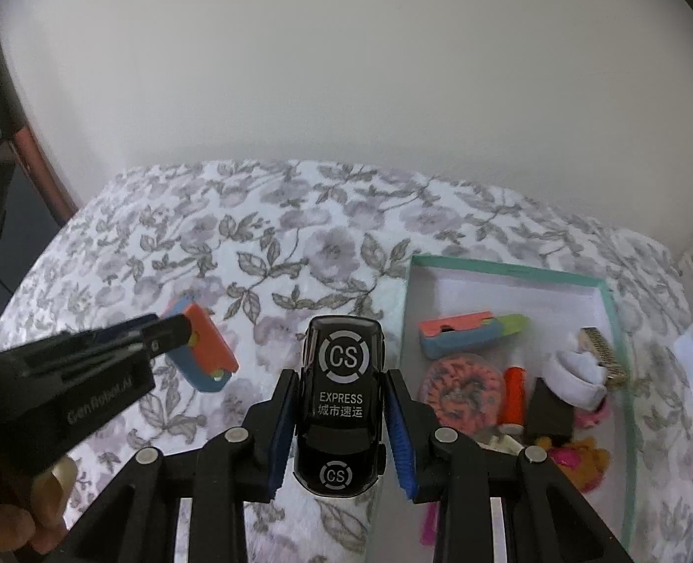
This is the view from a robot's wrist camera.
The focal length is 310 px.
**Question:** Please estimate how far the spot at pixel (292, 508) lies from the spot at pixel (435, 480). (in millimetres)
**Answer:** 183 mm.

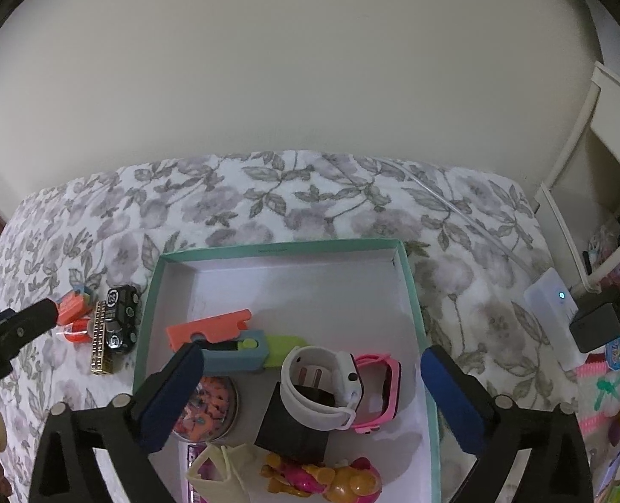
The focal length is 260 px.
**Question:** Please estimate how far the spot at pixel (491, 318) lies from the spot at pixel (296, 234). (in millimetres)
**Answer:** 218 mm.

